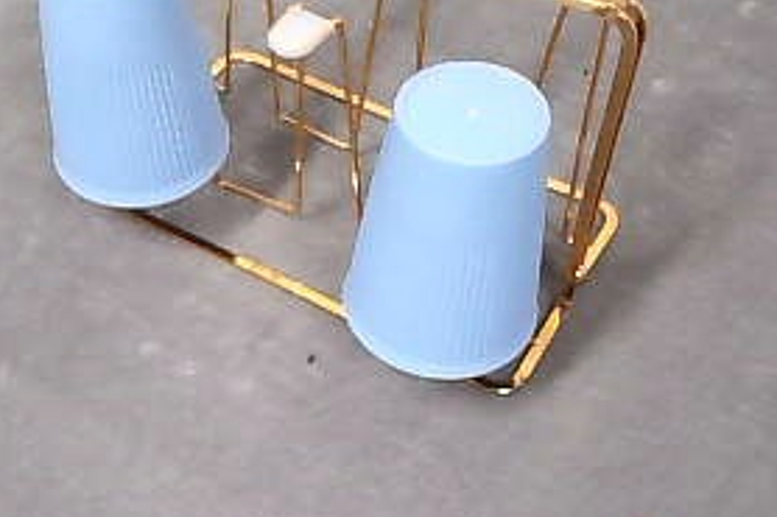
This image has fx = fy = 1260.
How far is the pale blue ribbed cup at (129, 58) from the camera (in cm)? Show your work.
Physical size ≈ 6.6 cm
Edge pixels: (46, 67), (205, 50)
Size in the image = √((205 - 46)² + (67 - 50)²) = 160 px
Distance from the camera = focal length · physical size / size in the image = 1260 · 6.6 / 160 = 52.0 cm
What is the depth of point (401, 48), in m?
0.682
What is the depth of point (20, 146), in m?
0.644
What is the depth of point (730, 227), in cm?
60.4
